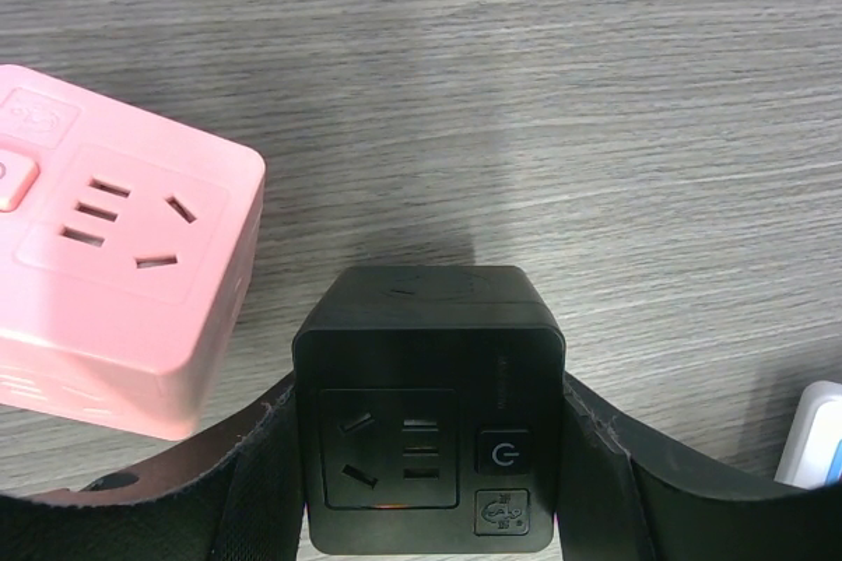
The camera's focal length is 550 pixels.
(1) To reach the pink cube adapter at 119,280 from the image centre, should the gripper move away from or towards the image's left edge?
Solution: towards
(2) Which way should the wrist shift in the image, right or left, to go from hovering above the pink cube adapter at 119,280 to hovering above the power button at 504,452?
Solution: right
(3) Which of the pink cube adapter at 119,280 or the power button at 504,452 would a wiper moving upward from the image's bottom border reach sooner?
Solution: the power button
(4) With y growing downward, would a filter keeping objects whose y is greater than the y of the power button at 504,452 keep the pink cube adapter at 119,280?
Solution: no
